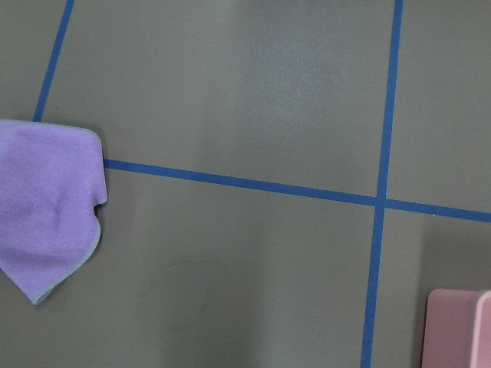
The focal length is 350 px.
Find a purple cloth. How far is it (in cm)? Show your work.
Location: (51, 170)
Opposite edges: (53, 124), (53, 287)
Size in pixels = 287 − 124 = 163 px
Actual size ≈ 17.1 cm
Depth = focal length × actual size ÷ size in pixels = 350 × 17.1 ÷ 163 = 36.7 cm
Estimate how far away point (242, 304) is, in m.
0.369
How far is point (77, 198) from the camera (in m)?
0.369
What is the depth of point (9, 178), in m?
0.332
